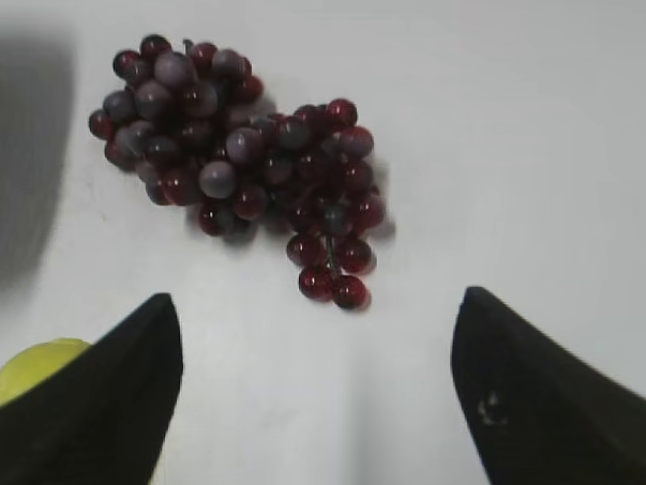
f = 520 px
Question: What distance is the spot at 116,365 from the camera at?
Answer: roughly 88 mm

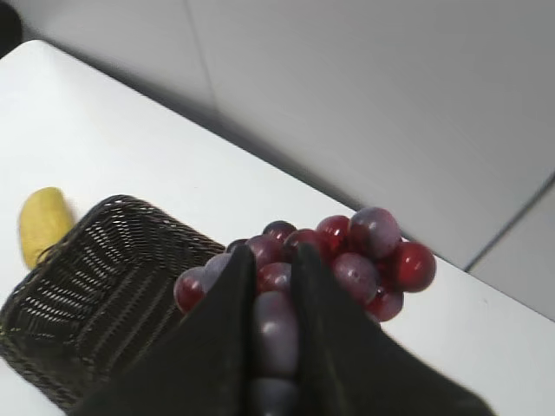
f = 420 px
Question: What distance is the spot at 384,373 from the camera at?
Answer: roughly 64 mm

